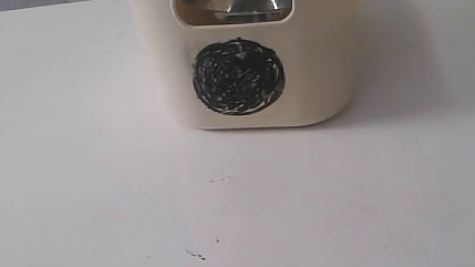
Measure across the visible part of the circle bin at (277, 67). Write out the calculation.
Actual size ≈ 15.4 cm
Edge pixels: (141, 31), (357, 31)
Size in the image = 357 - 141 = 216 px
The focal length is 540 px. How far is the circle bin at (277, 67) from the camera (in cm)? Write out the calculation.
Distance from the camera = focal length * actual size / size in the image = 540 * 15.4 / 216 = 38.5 cm
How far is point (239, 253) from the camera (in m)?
0.33
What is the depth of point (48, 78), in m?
0.54
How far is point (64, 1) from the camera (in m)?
0.76
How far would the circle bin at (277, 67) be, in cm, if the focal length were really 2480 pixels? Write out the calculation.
Distance from the camera = focal length * actual size / size in the image = 2480 * 15.4 / 216 = 176.8 cm
